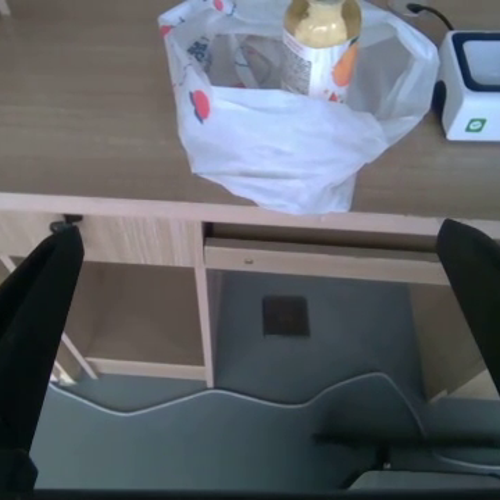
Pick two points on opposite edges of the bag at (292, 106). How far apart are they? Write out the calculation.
Actual span: about 26.2 cm
Opposite edges: (177, 106), (429, 106)
Apparent span = 429 - 177 = 252 px
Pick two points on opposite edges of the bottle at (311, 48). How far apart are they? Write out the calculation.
Actual span: about 6.5 cm
Opposite edges: (284, 46), (356, 52)
Apparent span = sqrt((356 - 284)^2 + (52 - 46)^2) = 72 px
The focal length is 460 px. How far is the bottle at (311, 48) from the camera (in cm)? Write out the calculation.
Depth = focal length * actual span / apparent span = 460 * 6.5 / 72 = 41.5 cm
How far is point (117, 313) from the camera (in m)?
1.044
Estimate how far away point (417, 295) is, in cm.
115.9
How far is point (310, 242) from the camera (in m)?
0.554
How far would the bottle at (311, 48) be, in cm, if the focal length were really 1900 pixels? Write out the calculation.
Depth = focal length * actual span / apparent span = 1900 * 6.5 / 72 = 171.5 cm
